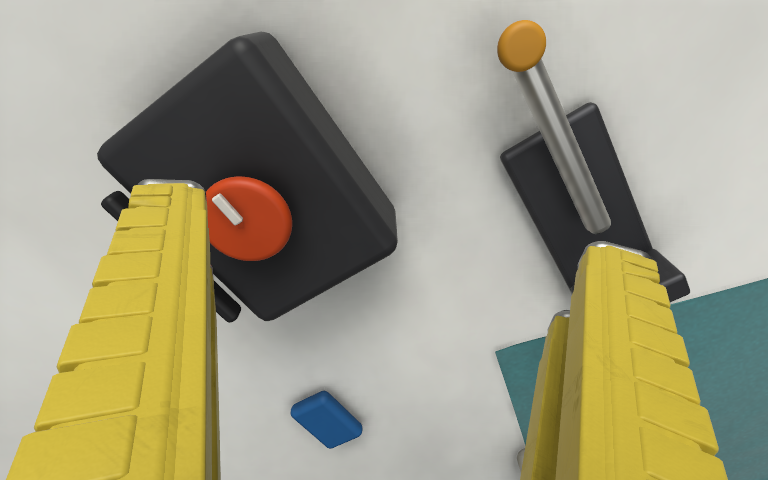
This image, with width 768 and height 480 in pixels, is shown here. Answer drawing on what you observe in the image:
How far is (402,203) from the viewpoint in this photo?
0.272m

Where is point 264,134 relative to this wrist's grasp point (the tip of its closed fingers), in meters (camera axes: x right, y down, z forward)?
(-0.058, -0.058, 0.047)

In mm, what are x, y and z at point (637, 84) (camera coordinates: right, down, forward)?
(144, -88, 237)

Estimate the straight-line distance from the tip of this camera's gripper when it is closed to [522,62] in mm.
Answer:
120

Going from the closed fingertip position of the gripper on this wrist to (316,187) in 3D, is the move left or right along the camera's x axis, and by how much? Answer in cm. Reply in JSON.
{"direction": "left", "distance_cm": 3.6}

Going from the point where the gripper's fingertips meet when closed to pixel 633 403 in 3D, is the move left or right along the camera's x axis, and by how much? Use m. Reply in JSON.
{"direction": "right", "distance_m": 0.045}

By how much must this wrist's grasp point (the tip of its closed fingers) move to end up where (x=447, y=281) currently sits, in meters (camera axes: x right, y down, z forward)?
(0.044, 0.022, 0.156)

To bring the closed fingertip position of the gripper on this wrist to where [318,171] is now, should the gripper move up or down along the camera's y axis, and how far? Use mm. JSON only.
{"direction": "up", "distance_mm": 42}

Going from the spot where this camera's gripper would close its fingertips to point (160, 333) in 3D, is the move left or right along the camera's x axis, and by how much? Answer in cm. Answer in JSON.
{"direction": "left", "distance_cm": 4.4}

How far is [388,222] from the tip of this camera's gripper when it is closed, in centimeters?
8.6

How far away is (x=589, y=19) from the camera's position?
22.0cm

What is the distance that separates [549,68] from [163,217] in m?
0.214

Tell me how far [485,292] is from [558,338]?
0.557ft

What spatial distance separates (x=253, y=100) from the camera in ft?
0.611

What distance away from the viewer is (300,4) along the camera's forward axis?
0.216 metres

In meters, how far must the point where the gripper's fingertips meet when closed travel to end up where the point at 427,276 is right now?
0.157

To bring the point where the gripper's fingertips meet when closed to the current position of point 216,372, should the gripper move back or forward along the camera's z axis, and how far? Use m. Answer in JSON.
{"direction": "back", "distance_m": 0.035}

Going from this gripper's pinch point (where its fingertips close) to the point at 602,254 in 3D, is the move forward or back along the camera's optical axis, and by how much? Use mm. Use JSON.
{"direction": "back", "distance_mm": 18}

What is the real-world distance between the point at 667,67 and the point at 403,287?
0.682ft

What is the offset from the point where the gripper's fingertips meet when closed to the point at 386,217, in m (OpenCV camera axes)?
(-0.001, -0.021, 0.086)
